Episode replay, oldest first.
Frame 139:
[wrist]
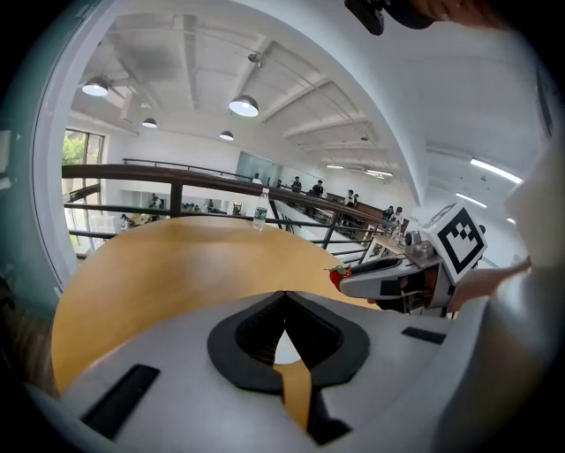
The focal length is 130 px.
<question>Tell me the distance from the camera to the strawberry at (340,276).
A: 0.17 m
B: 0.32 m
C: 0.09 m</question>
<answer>A</answer>
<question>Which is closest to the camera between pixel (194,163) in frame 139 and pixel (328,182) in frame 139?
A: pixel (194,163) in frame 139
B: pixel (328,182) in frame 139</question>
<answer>A</answer>
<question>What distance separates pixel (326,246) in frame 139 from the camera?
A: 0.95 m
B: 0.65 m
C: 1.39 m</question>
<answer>C</answer>
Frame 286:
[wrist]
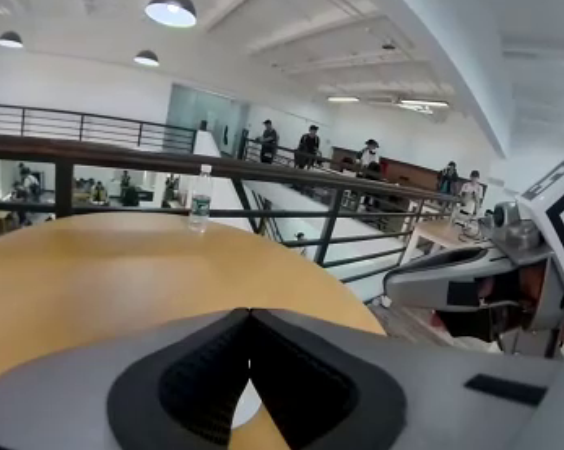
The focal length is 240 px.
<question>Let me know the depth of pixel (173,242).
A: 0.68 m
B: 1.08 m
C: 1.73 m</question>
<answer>A</answer>
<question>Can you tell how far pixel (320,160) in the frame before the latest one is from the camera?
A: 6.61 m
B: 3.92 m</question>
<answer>A</answer>
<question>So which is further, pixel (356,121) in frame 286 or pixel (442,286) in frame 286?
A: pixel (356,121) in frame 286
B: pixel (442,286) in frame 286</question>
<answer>A</answer>
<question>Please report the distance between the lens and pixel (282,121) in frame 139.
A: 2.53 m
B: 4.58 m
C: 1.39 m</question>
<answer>B</answer>
